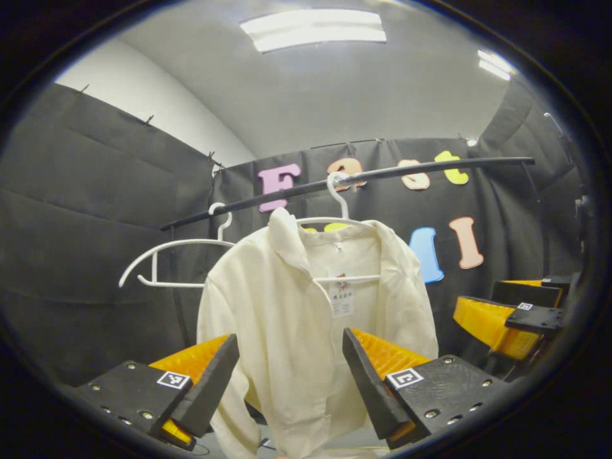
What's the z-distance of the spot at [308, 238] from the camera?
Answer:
32.2 cm.
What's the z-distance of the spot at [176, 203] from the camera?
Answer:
101.4 cm.
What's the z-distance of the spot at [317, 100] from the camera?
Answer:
190.8 cm.
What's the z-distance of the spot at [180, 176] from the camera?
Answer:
108.5 cm.
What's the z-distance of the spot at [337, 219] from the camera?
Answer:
33.5 cm.
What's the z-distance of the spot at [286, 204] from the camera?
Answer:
121.5 cm.
